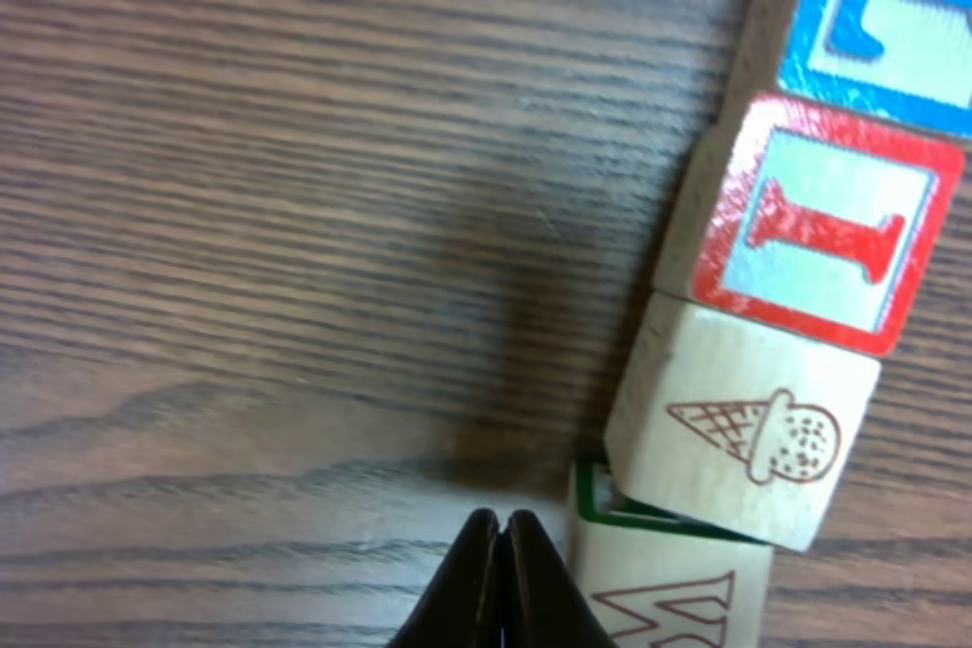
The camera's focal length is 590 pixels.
Suppose the image is a map with north at the bottom. Is the red-faced block @ x=819, y=190 north of the ice-cream block @ x=737, y=413? no
Which of the blue block @ x=823, y=81 or the red-faced block @ x=819, y=190 leaves more empty space between itself and the bottom of the image? the blue block
To centre the ice-cream block @ x=737, y=413, which direction would be productive to pan, right or left? right
To tap the red-faced block @ x=819, y=190 on the edge farthest from the gripper, which edge should the gripper aim for, left or right as seen by the camera? right
